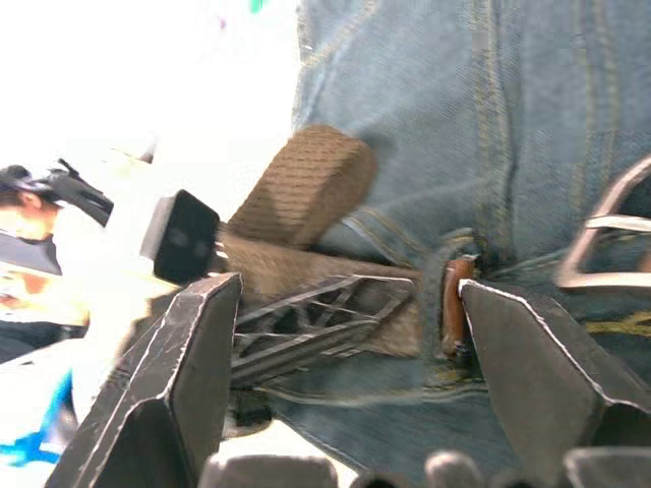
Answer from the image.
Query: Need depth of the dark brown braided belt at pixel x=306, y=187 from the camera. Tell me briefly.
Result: I'd say 7.2 inches.
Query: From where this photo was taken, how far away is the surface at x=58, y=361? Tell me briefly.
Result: Roughly 6.2 inches from the viewpoint.
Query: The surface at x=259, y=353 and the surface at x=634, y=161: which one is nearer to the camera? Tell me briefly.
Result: Closer: the surface at x=634, y=161
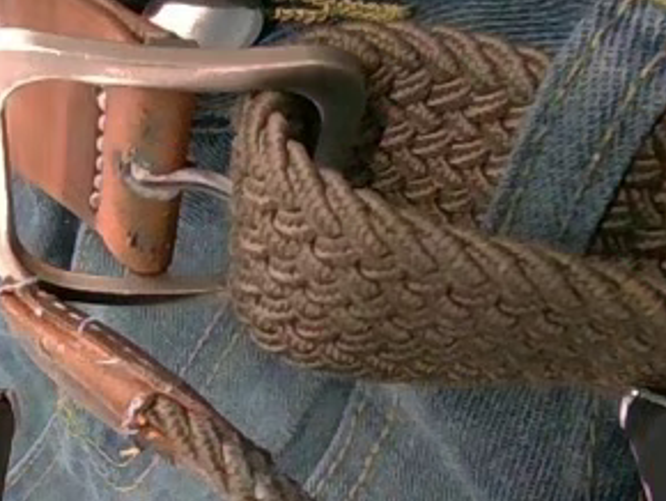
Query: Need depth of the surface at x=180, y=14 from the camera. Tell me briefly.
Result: I'd say 4.4 inches.
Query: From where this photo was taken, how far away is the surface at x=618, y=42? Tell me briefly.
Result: Roughly 3.9 inches from the viewpoint.
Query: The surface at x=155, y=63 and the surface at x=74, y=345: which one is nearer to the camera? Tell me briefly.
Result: Closer: the surface at x=155, y=63
